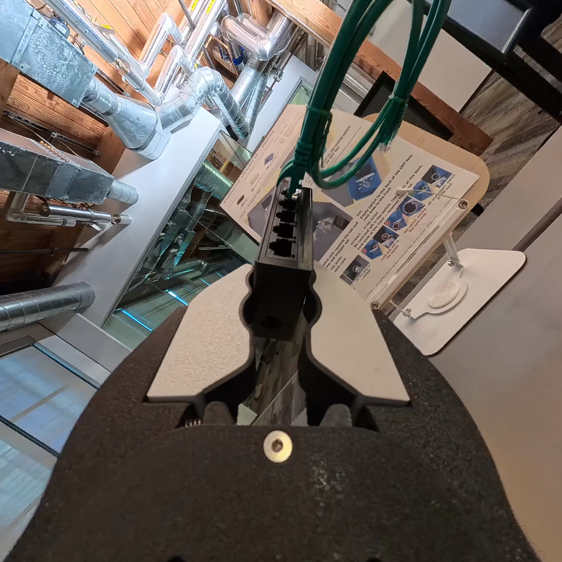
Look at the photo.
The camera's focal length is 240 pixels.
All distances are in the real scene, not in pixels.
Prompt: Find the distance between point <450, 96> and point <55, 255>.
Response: ~21.1 ft

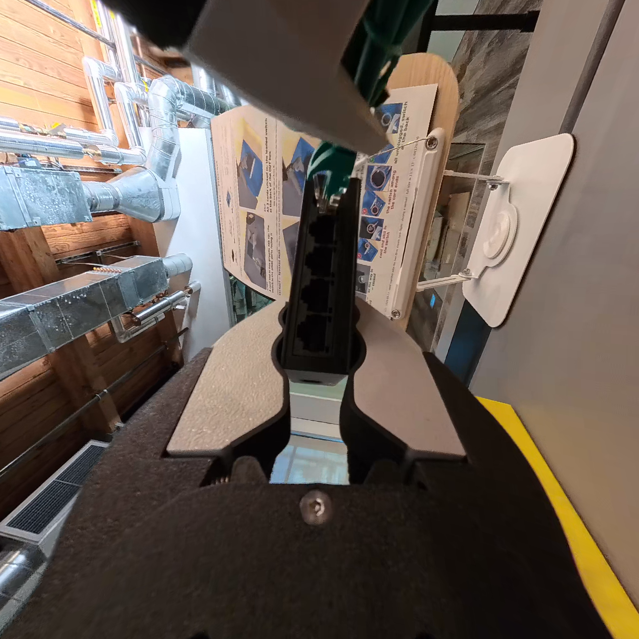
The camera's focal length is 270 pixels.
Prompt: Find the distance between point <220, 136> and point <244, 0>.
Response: ~1.8 ft

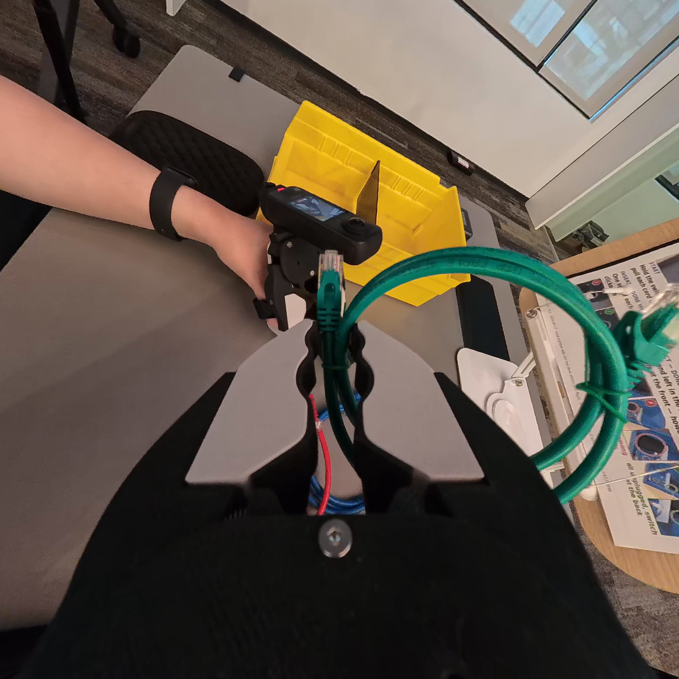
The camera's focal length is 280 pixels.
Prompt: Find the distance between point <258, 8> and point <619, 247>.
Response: ~9.3 ft

